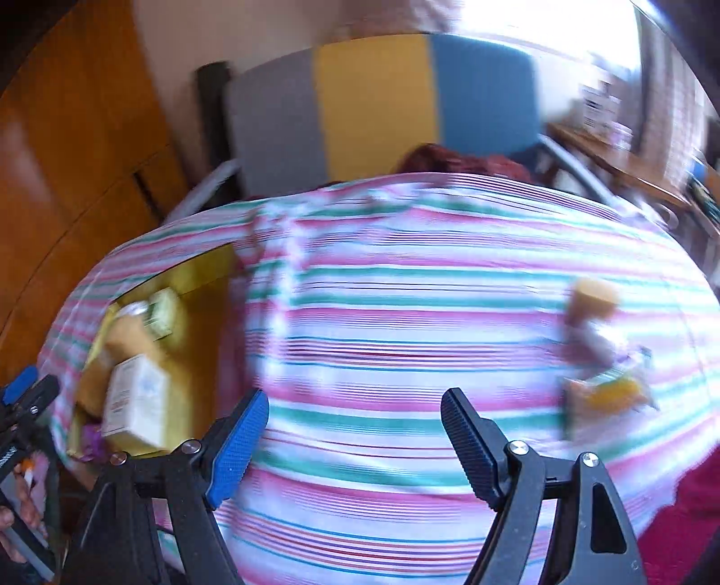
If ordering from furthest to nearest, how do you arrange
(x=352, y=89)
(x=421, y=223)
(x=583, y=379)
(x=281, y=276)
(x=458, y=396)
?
(x=352, y=89) → (x=421, y=223) → (x=281, y=276) → (x=583, y=379) → (x=458, y=396)

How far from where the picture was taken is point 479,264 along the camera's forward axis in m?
0.32

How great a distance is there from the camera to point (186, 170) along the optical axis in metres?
1.15

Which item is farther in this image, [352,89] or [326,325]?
[352,89]

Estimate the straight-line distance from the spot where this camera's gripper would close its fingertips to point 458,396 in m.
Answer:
0.05

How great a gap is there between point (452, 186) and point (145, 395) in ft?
1.69

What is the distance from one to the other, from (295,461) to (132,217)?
126.7cm

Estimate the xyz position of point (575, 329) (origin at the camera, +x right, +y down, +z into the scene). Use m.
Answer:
(0.248, 0.017, 0.236)

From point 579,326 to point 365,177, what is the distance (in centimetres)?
82.5

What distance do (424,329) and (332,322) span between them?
9.4 centimetres

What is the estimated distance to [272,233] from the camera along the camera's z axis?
0.39m

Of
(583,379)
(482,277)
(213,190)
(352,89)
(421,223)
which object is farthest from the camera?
(213,190)

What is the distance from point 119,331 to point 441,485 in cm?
36.2

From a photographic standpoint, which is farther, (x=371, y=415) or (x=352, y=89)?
(x=352, y=89)

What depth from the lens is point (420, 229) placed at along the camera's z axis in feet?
1.20

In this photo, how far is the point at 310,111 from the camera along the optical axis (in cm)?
73.5

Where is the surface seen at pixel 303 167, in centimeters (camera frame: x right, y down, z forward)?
(-18.0, -52.2, 87.5)

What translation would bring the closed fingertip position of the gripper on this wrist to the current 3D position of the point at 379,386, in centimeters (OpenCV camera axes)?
(2.1, 2.7, 10.8)

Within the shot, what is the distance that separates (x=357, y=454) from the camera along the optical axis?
0.655 ft

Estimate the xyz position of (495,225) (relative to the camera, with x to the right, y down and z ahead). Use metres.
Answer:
(0.210, -0.132, 0.357)

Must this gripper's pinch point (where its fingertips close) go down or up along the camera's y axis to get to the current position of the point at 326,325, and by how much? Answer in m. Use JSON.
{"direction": "up", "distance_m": 0.024}

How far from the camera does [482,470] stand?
0.07m

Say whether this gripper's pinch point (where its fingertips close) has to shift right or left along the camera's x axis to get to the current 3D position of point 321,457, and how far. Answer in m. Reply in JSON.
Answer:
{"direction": "left", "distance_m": 0.027}

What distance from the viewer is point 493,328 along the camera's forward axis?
0.26 metres

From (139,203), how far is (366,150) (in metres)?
1.02

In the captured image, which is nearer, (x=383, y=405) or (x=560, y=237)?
(x=383, y=405)

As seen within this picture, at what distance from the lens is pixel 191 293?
14.39 inches
